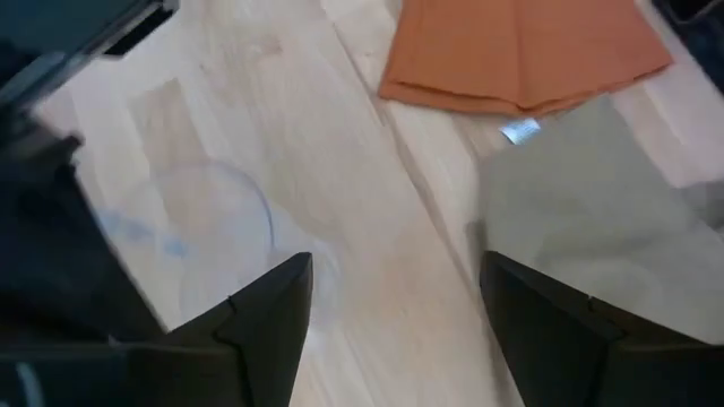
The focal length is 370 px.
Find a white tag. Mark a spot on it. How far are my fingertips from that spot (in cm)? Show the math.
Where the fingertips would meet: at (398, 271), depth ~ 11.0 cm
White tag: at (518, 130), depth ~ 27.4 cm
Forward = object depth - fingertip depth = 27.4 - 11.0 = 16.4 cm
Right of the fingertips ~ 10.5 cm
Down from the fingertips ~ -7.7 cm
Total distance = sqrt(forward**2 + right**2 + down**2) = sqrt(16.4**2 + 10.5**2 + (-7.7)**2) = 20.9 cm
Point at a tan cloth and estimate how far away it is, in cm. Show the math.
Pixel: (511, 57)
Edge pixels: (389, 57), (670, 57)
Size in pixels = 670 - 389 = 281 px
True size ~ 20.9 cm
Distance = focal length * true size / size in pixels = 370 * 20.9 / 281 = 27.5 cm
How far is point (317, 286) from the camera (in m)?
0.271
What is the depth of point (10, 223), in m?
0.088
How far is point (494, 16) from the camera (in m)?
0.279
